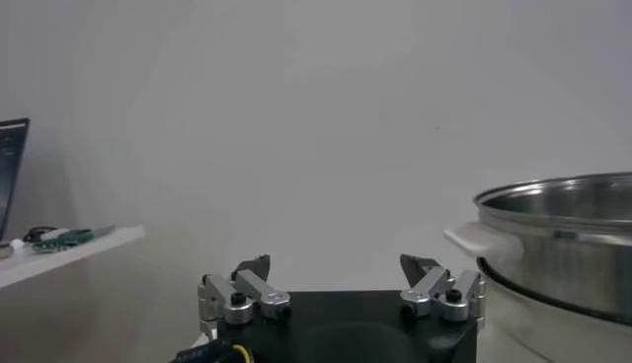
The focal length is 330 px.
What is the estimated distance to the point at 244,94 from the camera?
25.43 inches

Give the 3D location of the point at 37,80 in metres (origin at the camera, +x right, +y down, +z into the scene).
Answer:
(-0.600, -0.221, 0.683)

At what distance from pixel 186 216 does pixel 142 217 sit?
0.099 m

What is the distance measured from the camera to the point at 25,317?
2.444 ft

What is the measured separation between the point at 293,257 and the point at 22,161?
63.5cm

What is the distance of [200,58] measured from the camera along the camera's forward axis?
2.119 feet

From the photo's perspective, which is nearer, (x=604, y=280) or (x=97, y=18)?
(x=604, y=280)

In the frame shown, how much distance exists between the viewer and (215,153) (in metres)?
0.665

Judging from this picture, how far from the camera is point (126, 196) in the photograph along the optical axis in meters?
0.693

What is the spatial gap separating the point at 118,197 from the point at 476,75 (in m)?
0.772

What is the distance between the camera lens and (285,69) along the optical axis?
63.4 centimetres

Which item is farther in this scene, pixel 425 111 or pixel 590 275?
pixel 425 111

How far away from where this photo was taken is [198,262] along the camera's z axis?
0.696 metres

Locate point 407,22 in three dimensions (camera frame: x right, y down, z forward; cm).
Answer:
(16.6, -30.6, 60.8)

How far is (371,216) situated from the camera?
2.146 ft

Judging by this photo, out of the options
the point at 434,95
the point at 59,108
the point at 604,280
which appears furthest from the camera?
the point at 59,108

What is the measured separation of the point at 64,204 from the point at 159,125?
0.287 m

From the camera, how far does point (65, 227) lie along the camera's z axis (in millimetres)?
715

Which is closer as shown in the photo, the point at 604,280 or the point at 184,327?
the point at 604,280

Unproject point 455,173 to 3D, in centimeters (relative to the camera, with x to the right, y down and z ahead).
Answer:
(26.6, -2.2, 63.1)

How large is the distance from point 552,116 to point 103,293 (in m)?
1.004

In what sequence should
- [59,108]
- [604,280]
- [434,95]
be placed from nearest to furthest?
[604,280]
[434,95]
[59,108]

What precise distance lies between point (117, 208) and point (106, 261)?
4.91 inches
